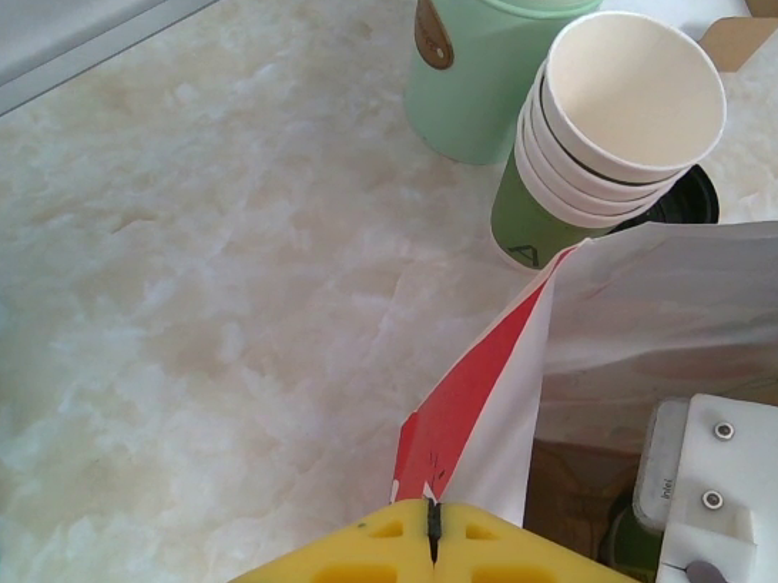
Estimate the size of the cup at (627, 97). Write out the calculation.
True size ≈ 8.6 cm
Opposite edges: (547, 62), (719, 138)
Size in the image = sqrt((719 - 547)^2 + (138 - 62)^2) = 188 px
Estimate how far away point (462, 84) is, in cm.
34.3
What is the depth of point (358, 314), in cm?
36.7
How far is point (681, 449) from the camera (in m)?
0.159
